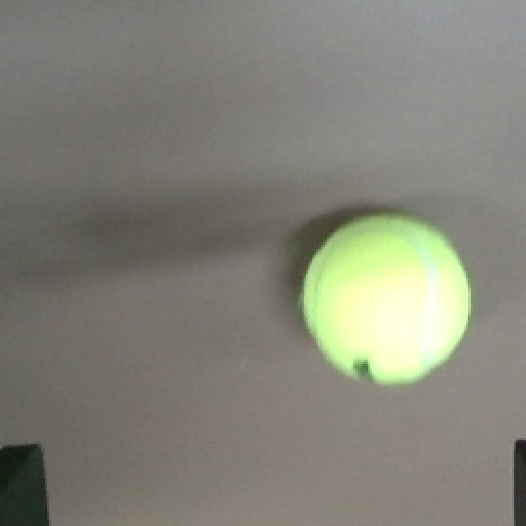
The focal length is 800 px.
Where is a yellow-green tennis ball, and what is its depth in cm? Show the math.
Location: (385, 294)
Opposite edges: (348, 221), (424, 374)
Apparent size = √((424 - 348)² + (374 - 221)²) = 171 px
Real size ≈ 6.7 cm
Distance = focal length × real size / apparent size = 800 × 6.7 / 171 = 31.3 cm
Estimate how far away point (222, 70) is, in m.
0.325
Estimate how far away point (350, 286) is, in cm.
30.5
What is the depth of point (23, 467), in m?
0.138
